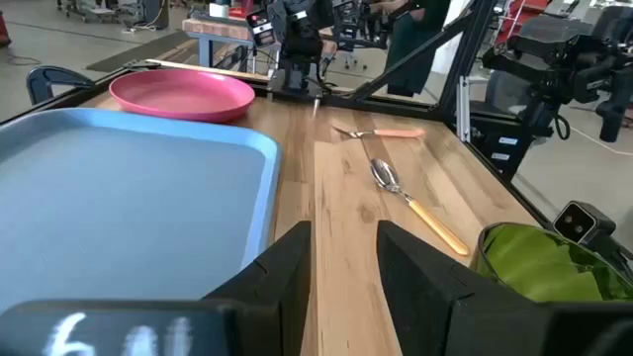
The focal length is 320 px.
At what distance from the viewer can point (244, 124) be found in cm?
58.9

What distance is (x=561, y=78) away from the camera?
0.699 metres

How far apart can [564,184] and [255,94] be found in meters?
2.696

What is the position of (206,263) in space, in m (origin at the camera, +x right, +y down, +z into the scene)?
(-0.105, 0.077, 0.297)

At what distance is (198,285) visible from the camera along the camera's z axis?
27.4 centimetres

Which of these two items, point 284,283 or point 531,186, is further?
point 531,186

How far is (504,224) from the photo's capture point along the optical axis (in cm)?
22.1

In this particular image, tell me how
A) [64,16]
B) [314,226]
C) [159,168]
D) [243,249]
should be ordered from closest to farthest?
[243,249]
[314,226]
[159,168]
[64,16]

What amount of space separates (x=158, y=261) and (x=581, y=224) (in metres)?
0.491

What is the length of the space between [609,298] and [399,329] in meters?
0.196

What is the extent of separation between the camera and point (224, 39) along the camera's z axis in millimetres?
1624

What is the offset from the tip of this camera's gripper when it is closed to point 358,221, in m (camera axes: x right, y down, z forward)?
(0.038, 0.029, 0.280)

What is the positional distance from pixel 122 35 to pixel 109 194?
5.439 metres

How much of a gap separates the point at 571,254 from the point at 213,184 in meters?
0.363

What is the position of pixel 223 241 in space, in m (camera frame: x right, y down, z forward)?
(-0.097, 0.062, 0.324)

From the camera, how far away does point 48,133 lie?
443mm

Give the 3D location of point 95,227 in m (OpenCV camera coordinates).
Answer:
(-0.219, 0.046, 0.312)

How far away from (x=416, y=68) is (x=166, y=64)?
64.2 centimetres

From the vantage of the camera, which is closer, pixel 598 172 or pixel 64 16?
pixel 598 172

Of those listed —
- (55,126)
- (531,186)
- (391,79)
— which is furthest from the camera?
(531,186)

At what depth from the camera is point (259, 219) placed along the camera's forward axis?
341 mm

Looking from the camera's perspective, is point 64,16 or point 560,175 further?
point 64,16

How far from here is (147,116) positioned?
49.4cm

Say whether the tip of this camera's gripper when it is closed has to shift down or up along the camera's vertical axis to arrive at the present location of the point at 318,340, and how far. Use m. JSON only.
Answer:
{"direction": "down", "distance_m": 0.106}

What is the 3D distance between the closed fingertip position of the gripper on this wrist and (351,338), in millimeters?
182

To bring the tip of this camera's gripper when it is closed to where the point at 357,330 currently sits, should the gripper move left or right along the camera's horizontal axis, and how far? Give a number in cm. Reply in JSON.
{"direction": "right", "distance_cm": 2.2}

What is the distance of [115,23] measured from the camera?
5089 mm
